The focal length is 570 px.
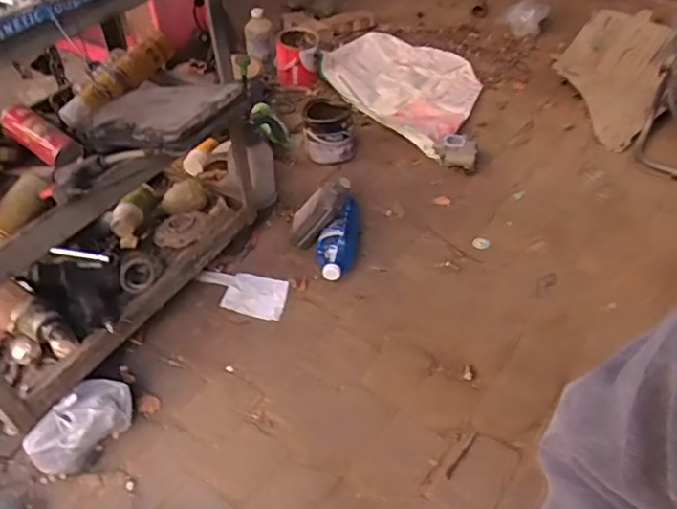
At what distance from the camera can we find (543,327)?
1.29 m

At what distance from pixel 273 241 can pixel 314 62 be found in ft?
2.40

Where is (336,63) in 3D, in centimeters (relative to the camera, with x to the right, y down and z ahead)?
(-0.8, -61.6, 184.6)

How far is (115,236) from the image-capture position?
1.30 m

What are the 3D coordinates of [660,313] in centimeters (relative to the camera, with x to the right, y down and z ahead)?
(74.7, 13.6, 132.6)

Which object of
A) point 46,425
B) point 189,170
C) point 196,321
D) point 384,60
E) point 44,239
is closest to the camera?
point 44,239

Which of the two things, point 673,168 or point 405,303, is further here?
point 673,168

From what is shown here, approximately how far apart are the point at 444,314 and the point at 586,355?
318 millimetres

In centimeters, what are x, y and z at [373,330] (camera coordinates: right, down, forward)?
(7.6, 16.6, 125.1)

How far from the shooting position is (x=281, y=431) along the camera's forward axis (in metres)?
1.09

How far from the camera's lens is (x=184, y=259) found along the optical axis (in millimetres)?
1243

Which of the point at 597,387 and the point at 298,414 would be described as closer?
the point at 597,387

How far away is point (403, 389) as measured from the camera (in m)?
1.16

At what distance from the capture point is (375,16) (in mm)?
2152

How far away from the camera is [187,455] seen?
1.06 meters

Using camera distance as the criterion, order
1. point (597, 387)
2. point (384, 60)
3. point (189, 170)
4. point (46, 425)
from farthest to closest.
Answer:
1. point (384, 60)
2. point (189, 170)
3. point (46, 425)
4. point (597, 387)

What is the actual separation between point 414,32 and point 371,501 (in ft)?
5.17

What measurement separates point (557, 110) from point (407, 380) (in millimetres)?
1208

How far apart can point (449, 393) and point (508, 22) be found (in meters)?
1.72

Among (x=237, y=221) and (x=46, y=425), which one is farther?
(x=237, y=221)

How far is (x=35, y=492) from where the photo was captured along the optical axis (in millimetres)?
1016

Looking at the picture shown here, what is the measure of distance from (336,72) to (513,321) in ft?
3.31

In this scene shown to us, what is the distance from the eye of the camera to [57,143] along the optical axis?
39.65 inches
